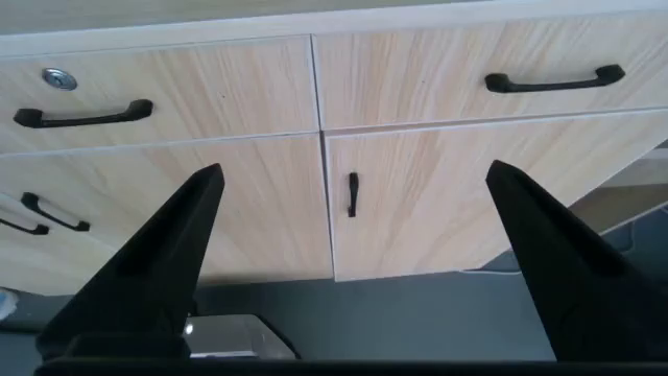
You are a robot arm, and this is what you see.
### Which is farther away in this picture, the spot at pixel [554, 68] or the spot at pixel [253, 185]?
spot at pixel [253, 185]

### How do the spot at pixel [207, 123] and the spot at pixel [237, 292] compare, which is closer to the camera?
spot at pixel [207, 123]

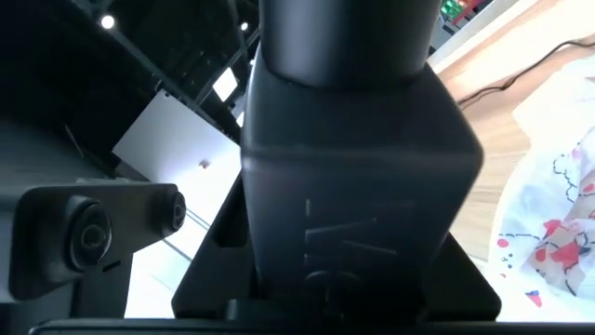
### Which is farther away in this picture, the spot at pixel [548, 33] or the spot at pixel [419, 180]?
spot at pixel [548, 33]

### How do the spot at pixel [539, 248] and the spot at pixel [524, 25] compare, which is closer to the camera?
spot at pixel [539, 248]

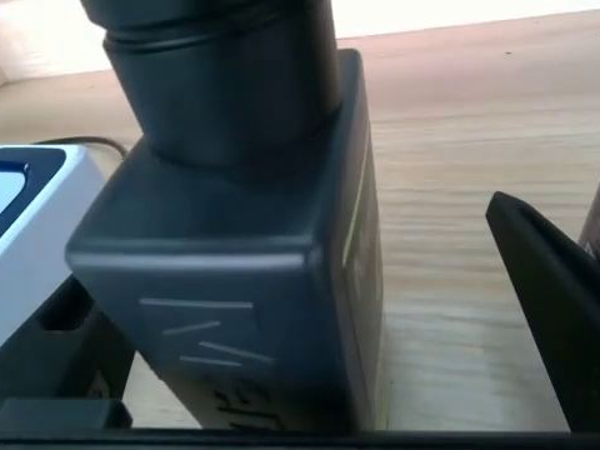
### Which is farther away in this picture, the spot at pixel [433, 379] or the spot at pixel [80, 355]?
spot at pixel [433, 379]

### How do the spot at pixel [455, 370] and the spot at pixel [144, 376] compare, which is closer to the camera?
spot at pixel [455, 370]

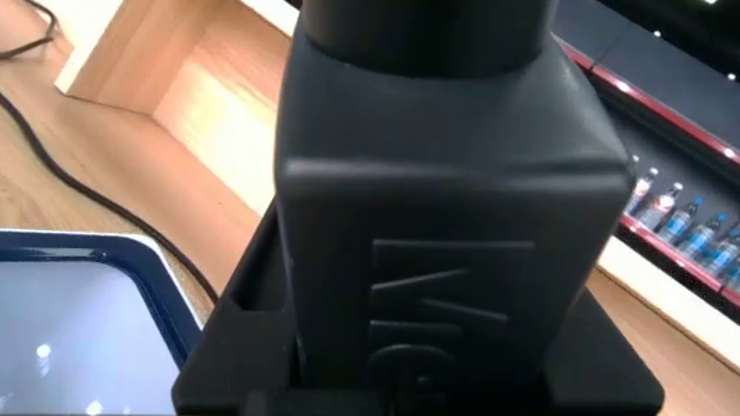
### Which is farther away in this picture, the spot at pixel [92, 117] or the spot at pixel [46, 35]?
spot at pixel [46, 35]

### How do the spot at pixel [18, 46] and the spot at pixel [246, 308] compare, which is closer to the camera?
spot at pixel [246, 308]

